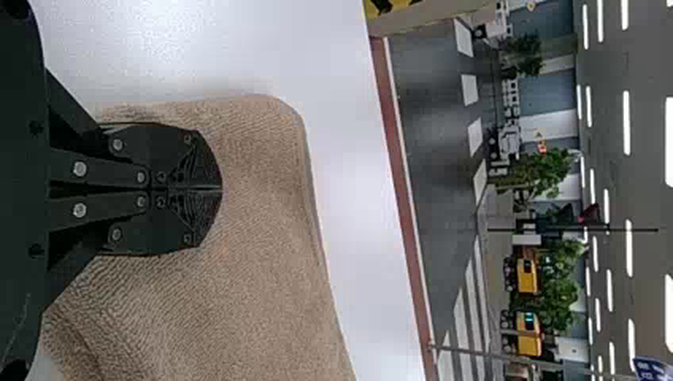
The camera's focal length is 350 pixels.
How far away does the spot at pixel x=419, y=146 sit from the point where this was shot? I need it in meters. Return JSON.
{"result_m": 3.56}
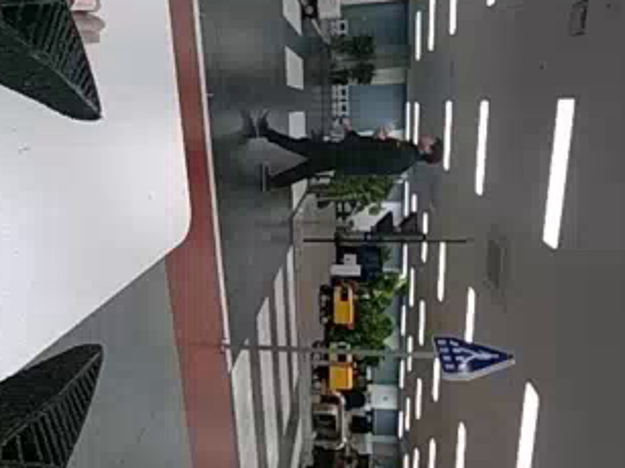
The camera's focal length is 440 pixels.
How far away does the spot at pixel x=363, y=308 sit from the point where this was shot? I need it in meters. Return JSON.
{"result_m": 11.67}
